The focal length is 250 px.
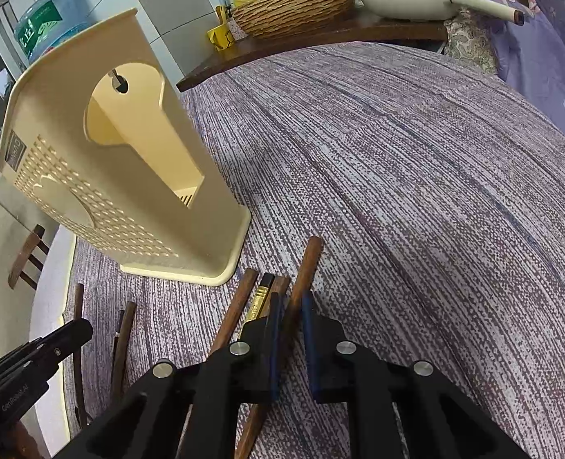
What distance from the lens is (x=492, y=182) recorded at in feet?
0.406

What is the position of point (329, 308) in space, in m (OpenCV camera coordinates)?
(0.024, 0.040, 0.122)

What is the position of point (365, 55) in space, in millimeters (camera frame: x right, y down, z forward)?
(122, -263, 297)

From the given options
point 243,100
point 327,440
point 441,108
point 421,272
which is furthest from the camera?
point 243,100

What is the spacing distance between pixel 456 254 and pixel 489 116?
16.0cm

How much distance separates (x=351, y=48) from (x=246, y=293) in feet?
1.351

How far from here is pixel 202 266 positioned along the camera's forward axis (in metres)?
0.142

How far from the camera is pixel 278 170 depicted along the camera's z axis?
7.70 inches

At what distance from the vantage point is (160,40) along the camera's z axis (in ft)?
1.871

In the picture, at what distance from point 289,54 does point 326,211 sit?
1.321 feet

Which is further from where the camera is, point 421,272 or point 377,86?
point 377,86

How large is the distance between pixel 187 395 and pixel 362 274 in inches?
3.96

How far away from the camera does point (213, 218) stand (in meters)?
0.141

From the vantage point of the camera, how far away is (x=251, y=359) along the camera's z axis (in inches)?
2.89

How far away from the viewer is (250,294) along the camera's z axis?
143 millimetres

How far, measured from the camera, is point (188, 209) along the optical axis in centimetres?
12.2

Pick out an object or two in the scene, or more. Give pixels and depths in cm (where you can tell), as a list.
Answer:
- black-and-gold chopstick (263,294): 13.4 cm
- cream perforated utensil holder (125,175): 8.6 cm
- woven basket (293,3)
- wooden side table (310,40): 48.0 cm
- yellow cup (219,39): 73.7 cm

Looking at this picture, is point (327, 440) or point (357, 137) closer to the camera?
point (327, 440)
